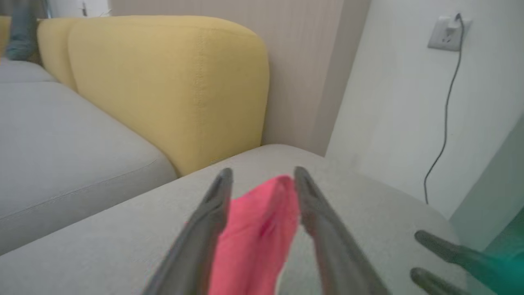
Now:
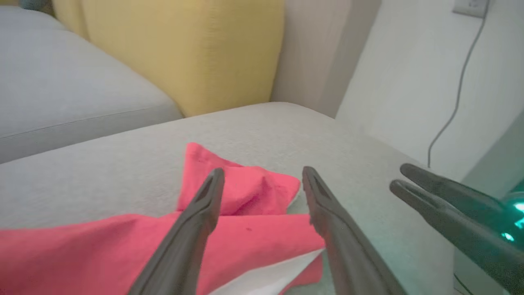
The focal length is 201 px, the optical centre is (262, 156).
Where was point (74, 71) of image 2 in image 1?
[60, 134]
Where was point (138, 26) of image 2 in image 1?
[126, 81]
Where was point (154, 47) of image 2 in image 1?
[142, 101]
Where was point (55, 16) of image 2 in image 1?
[42, 65]
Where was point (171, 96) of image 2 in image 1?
[162, 148]
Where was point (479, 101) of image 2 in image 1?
[466, 128]
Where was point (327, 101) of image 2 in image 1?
[318, 139]
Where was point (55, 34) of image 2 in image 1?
[41, 88]
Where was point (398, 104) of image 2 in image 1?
[388, 135]
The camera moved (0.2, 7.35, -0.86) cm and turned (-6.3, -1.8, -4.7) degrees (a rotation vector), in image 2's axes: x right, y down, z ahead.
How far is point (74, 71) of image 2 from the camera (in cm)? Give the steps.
Match in image 1: (60, 134)
Lens distortion: too large to triangulate
Depth ≈ 51.0 cm
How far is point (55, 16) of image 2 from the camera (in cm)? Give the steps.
Match in image 1: (42, 65)
Lens distortion: too large to triangulate
Depth ≈ 143.7 cm
